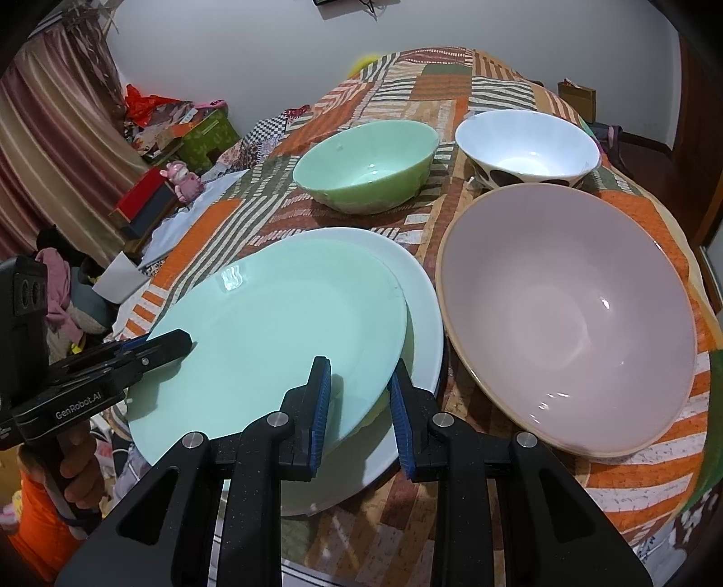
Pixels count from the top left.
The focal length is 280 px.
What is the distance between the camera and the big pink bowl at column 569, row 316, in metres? 0.132 metres
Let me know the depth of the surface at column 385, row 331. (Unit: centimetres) 12.7 centimetres
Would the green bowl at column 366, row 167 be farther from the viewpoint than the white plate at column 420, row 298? Yes
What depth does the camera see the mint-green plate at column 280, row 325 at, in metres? 0.166 metres
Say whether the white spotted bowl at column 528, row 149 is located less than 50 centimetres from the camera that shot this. Yes
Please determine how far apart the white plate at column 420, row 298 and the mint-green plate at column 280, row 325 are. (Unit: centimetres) 8.4 centimetres
